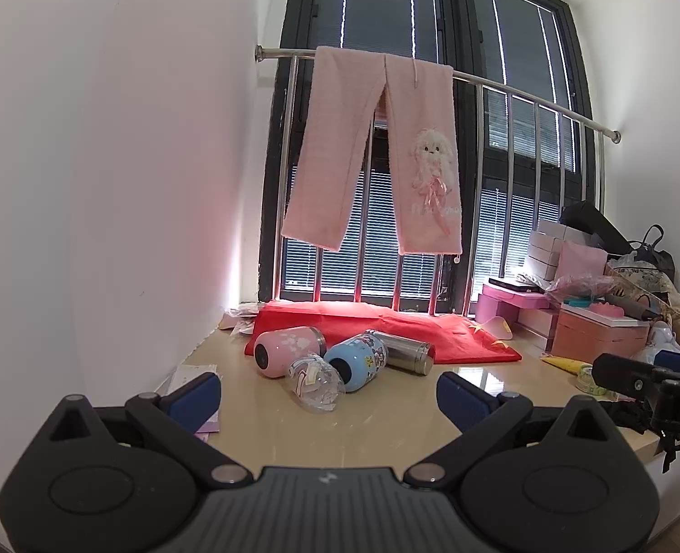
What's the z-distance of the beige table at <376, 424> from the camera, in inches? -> About 17.6 in
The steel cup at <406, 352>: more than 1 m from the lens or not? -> No
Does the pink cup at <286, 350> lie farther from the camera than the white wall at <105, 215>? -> Yes
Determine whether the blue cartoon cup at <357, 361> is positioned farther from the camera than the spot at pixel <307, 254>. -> No
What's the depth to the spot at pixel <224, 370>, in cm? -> About 58.0 cm
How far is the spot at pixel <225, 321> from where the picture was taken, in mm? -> About 864 mm
